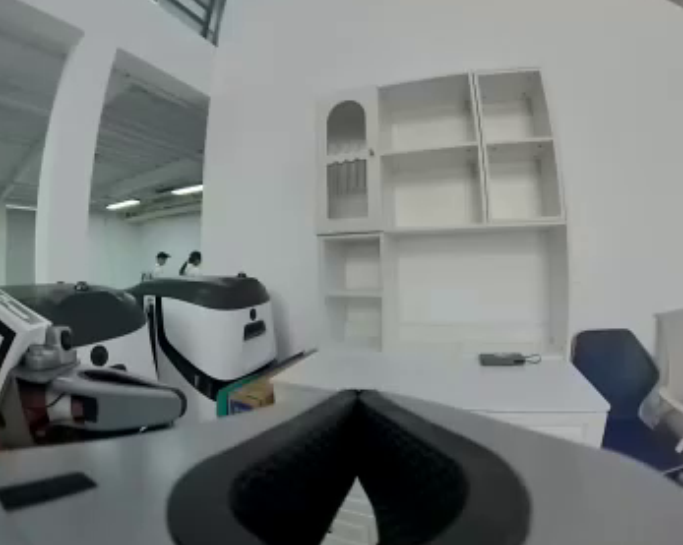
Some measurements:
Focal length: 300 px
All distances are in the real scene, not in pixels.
Input: distance between pixel [315, 272] and pixel [341, 207]? No need to be exact.
Output: Around 456mm.
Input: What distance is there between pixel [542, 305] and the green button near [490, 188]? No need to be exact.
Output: I can't find the green button in this picture.
Input: What distance is the desk near [469, 380] from the camera at? No need to be exact.
Output: Its depth is about 892mm.
Input: Pick the nearer of pixel [439, 150] and pixel [408, 180].
Output: It looks like pixel [439, 150] is nearer.
